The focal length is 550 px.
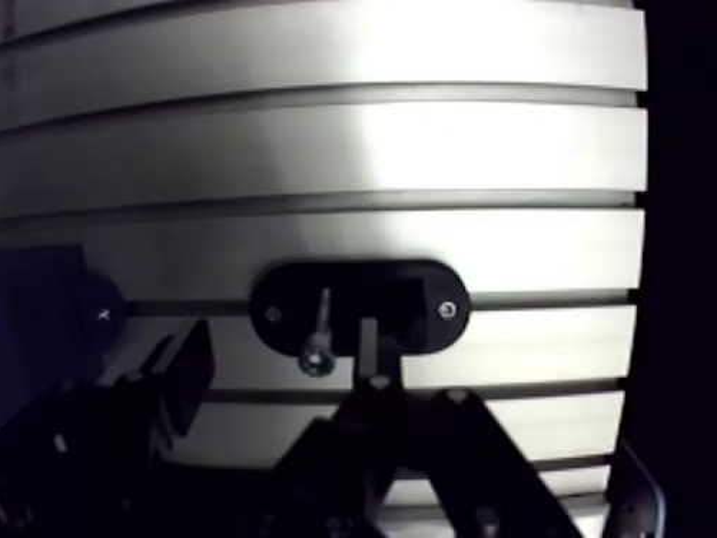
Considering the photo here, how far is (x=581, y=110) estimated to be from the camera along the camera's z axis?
0.768ft

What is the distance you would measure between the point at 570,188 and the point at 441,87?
0.250ft

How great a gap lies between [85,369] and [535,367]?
0.23 metres

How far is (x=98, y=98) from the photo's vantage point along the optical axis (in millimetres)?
244

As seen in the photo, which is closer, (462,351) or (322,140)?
(322,140)

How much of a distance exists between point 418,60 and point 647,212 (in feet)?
0.49

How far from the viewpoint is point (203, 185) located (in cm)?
25.3

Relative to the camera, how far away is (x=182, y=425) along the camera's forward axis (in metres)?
0.15

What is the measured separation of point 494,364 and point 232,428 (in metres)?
0.14

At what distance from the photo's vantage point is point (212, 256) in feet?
0.86

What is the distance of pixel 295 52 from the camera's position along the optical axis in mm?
235

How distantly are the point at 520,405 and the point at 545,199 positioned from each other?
108mm

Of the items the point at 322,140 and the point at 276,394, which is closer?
the point at 322,140

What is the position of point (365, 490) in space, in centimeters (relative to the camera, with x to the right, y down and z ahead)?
(0.1, 4.5, 10.5)

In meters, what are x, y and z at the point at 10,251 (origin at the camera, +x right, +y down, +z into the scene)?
(-0.192, -0.011, 0.259)

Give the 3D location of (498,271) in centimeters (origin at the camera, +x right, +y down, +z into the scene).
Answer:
(6.7, 0.1, 25.6)

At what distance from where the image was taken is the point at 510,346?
0.27 meters

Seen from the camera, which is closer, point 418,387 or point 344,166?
point 344,166

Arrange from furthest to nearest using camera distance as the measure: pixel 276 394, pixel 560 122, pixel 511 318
1. pixel 276 394
2. pixel 511 318
3. pixel 560 122

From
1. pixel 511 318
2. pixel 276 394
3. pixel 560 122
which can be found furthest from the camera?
pixel 276 394

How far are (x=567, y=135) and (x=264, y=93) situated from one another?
0.471ft

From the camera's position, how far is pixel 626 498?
0.926ft

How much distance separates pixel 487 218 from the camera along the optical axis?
250 millimetres
